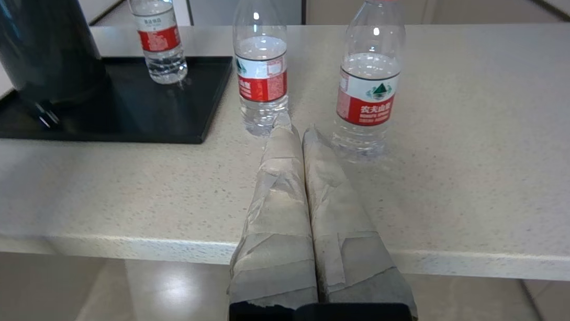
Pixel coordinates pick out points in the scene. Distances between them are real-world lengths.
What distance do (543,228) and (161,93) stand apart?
50.5 centimetres

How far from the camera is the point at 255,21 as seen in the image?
1.164 feet

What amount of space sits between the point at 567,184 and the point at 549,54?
1.132ft

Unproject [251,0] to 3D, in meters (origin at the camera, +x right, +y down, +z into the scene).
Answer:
(-0.035, -0.165, 0.346)

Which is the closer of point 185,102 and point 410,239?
point 410,239

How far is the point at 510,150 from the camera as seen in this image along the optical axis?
43.0cm

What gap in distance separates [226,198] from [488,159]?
320 millimetres

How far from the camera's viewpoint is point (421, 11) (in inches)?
69.69

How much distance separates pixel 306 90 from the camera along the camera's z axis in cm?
53.0

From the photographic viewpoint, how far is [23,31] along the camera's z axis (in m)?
0.43

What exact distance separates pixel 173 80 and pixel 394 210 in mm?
382

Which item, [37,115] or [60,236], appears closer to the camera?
[60,236]

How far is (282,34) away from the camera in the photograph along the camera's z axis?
374mm

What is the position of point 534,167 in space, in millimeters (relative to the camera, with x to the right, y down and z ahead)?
(297, 9, 409)

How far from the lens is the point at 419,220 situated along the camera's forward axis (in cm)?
35.0

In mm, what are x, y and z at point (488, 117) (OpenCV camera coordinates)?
(285, -61, 481)

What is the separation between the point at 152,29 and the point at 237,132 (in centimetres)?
20.4

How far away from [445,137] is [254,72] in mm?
263

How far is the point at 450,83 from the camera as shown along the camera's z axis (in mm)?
544

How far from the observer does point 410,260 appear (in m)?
0.33
